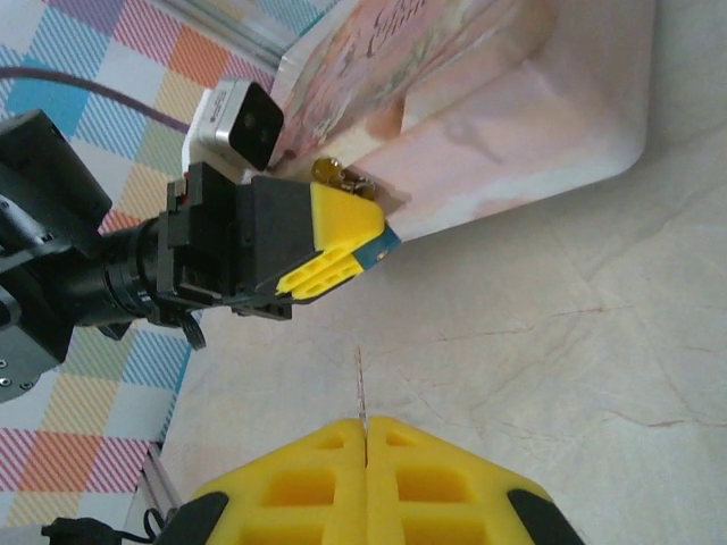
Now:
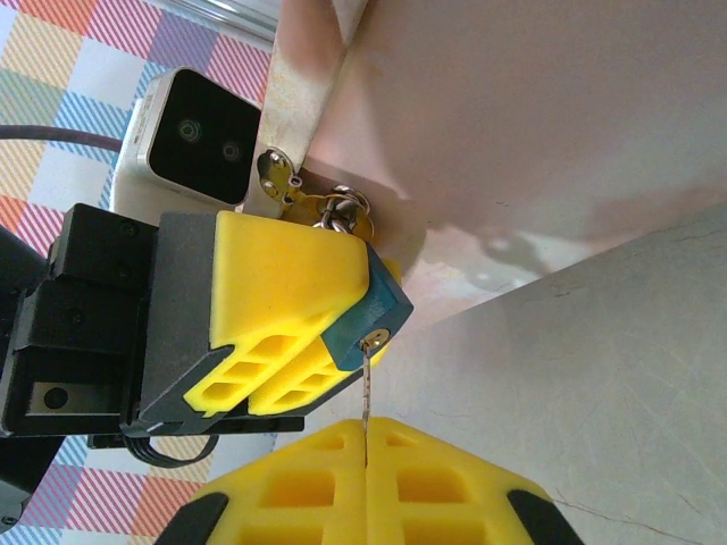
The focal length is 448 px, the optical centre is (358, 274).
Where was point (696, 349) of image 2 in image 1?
[511, 242]
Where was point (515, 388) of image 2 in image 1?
[413, 285]
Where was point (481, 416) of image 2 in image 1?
[389, 308]
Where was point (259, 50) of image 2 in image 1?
[170, 18]
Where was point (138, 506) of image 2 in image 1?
[25, 463]
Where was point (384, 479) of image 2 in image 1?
on the gripper
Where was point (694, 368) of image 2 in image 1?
[510, 251]
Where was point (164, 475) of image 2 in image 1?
[56, 429]
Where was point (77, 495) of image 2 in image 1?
out of view
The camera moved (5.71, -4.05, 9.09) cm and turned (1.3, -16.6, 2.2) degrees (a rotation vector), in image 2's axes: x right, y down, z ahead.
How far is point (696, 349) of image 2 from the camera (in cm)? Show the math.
Match in image 1: (511, 242)
Lens distortion: small
With the camera's turn undone = (511, 242) rotated by (-1.3, 16.6, -2.2) degrees = (675, 238)
Parallax in y = 238 - 349 = -111 px
Pixels from centre = 238 - 274 = -36 px
Depth = (focal length * move down - pixels from centre * move ahead) / parallax = (448 * (-4.05) - (-36) * 9.09) / (-111) = (-1814.4 - (-327.24)) / (-111) = -1487.16 / (-111) = 13.4 cm
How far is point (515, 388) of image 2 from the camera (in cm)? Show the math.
Match in image 1: (413, 285)
Lens distortion: small
With the camera's turn undone = (413, 285) rotated by (-1.3, 16.6, -2.2) degrees = (554, 292)
Parallax in y = 292 - 388 = -96 px
Pixels from centre = 292 - 274 = 18 px
Depth = (focal length * move down - pixels from centre * move ahead) / parallax = (448 * (-4.05) - 18 * 9.09) / (-96) = (-1814.4 - 163.62) / (-96) = -1978.02 / (-96) = 20.6 cm
